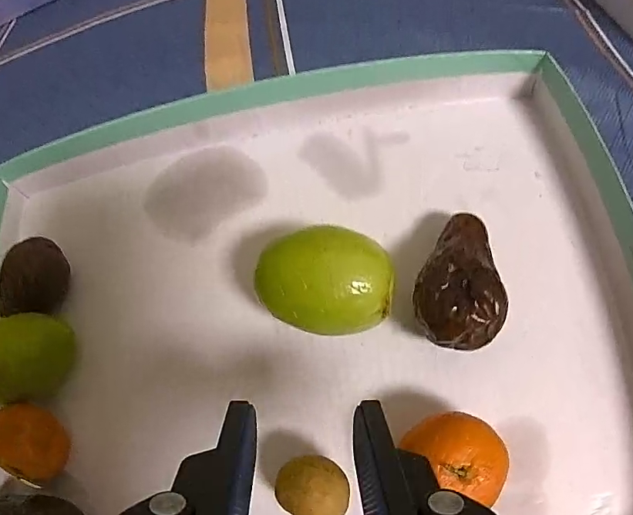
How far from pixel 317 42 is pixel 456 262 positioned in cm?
15.1

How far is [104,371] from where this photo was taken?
7.32 inches

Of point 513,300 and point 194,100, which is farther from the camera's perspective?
point 194,100

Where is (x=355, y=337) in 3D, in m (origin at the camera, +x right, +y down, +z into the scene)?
(0.015, 0.031, 0.181)

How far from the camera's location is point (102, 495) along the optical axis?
164mm

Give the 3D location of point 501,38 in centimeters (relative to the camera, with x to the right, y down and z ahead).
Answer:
(10.6, -12.6, 23.7)

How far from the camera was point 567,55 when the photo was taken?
230 mm

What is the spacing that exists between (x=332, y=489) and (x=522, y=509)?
0.07 metres

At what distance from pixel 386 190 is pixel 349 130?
0.123 ft

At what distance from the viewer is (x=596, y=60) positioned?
22.8 cm

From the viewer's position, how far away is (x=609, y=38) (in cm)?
23.8

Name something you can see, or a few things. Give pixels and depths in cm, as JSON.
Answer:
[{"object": "small yellow fruit", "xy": [312, 489], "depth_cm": 14.0}, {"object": "white tray", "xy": [611, 196], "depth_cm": 17.1}]

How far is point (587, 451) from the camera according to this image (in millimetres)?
152

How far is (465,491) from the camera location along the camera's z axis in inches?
5.00

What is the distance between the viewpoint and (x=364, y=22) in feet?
0.81

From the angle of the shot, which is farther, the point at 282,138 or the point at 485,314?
the point at 282,138

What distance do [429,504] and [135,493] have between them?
5.52 inches

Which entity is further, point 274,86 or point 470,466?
point 274,86
